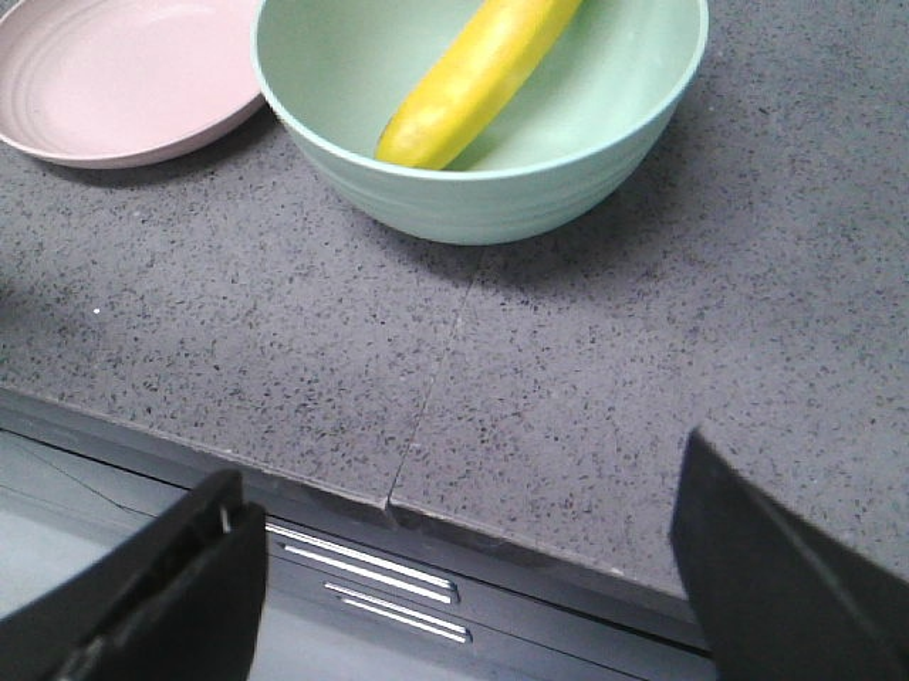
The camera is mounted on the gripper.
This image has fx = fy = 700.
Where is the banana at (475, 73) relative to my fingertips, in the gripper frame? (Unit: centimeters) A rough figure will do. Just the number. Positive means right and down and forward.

(1, -7, 26)

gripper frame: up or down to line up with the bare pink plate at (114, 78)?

up

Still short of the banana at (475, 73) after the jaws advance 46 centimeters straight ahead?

No.

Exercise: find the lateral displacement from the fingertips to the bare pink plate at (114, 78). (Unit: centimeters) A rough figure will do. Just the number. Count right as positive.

-21

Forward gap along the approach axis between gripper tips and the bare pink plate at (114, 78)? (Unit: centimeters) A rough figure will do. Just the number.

36

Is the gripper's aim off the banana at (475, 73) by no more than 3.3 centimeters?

No.

